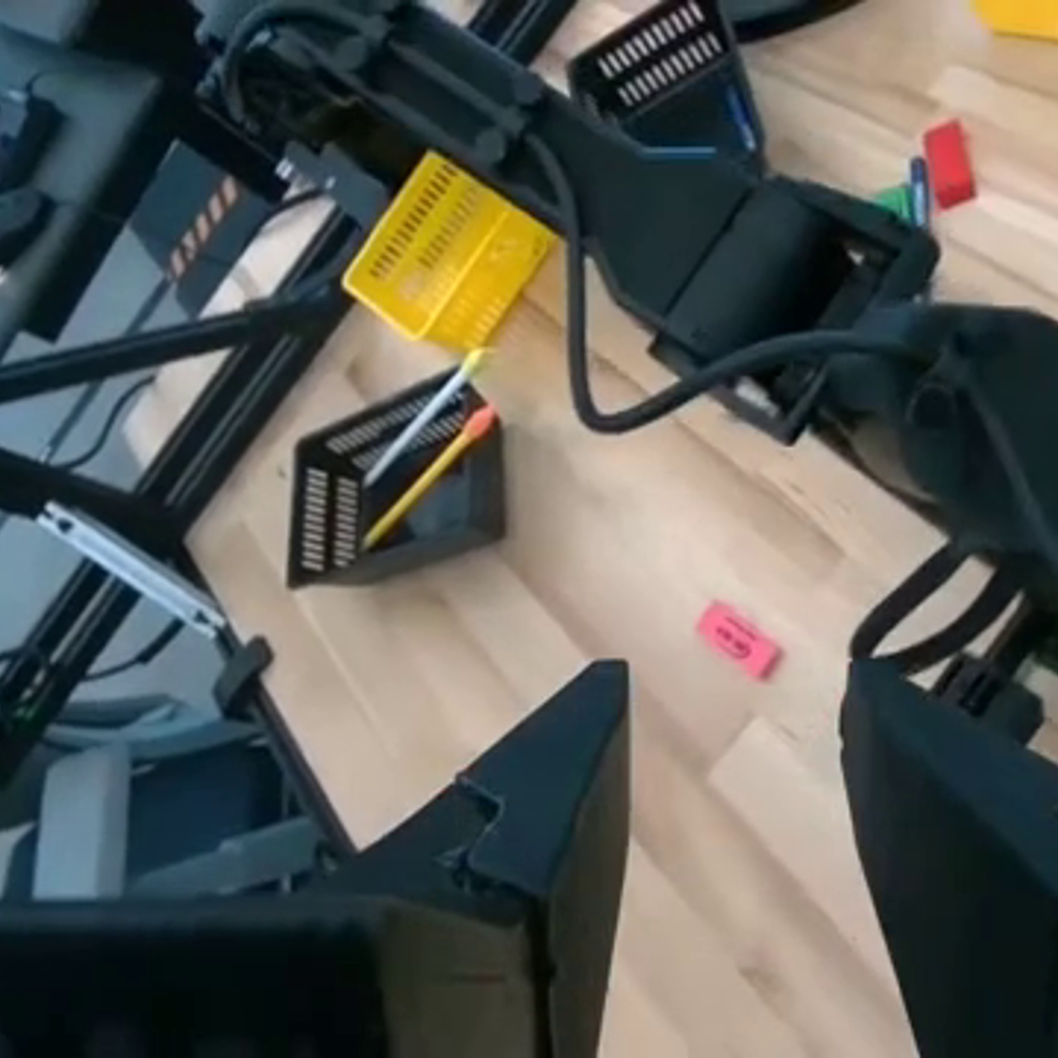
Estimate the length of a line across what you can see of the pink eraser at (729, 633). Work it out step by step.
True span ≈ 4.7 cm
Edges: (703, 612), (770, 665)
Span in the image = sqrt((770 - 703)^2 + (665 - 612)^2) = 85 px
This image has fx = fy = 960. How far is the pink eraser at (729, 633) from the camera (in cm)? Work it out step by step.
Depth = focal length * true span / span in the image = 960 * 4.7 / 85 = 53.1 cm
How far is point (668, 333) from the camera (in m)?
0.34
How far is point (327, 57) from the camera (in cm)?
35.7
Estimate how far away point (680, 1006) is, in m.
0.46
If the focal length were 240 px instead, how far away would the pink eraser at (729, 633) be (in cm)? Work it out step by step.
Depth = focal length * true span / span in the image = 240 * 4.7 / 85 = 13.3 cm
